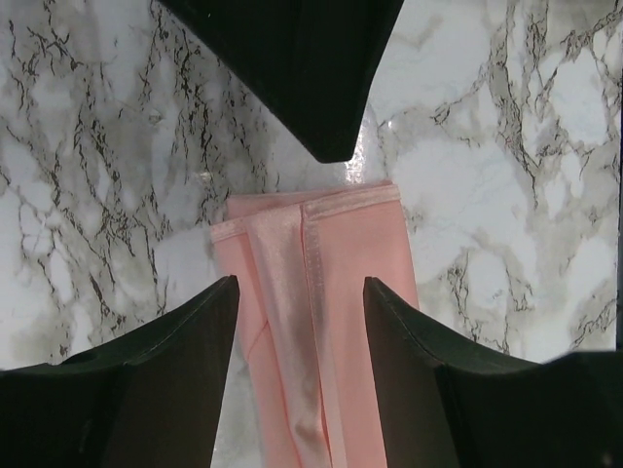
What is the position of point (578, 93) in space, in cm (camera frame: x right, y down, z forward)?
(16.1, -8.9, 23.0)

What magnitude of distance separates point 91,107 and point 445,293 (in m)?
0.206

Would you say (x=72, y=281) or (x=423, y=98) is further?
(x=423, y=98)

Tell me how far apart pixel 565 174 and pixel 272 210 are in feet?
0.600

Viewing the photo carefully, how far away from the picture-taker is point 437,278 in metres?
0.215

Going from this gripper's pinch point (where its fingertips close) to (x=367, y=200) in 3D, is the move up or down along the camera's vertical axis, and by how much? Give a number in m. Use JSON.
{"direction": "up", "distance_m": 0.037}

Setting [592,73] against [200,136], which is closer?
[200,136]

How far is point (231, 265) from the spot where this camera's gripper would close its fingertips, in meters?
0.046

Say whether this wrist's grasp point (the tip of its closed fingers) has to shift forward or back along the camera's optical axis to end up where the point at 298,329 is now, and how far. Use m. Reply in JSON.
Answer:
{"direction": "forward", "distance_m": 0.029}

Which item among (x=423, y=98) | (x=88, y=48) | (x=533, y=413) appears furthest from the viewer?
(x=423, y=98)

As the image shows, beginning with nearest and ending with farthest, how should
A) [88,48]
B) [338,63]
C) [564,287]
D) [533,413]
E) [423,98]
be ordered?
[533,413], [338,63], [88,48], [423,98], [564,287]

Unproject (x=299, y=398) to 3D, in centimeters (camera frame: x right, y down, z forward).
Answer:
(-0.7, 7.7, 18.3)

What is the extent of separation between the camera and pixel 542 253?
22.8 centimetres

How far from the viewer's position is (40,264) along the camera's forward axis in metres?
0.176

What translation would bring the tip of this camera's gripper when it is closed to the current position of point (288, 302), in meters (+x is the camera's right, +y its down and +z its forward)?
(-0.005, 0.011, 0.027)

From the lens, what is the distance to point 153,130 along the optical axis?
0.604ft

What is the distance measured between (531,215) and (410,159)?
0.083 m

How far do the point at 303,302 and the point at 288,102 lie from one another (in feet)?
0.325

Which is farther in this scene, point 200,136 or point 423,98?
point 423,98

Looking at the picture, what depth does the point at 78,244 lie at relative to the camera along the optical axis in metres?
0.179

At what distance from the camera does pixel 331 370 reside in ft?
0.608

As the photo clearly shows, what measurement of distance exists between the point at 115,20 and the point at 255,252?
130 mm

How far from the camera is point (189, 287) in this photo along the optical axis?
0.189 metres

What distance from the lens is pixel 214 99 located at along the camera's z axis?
7.45 inches

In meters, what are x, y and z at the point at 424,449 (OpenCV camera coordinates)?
(0.020, 0.039, 0.070)

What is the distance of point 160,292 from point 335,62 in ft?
0.453

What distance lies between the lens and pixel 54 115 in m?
0.176
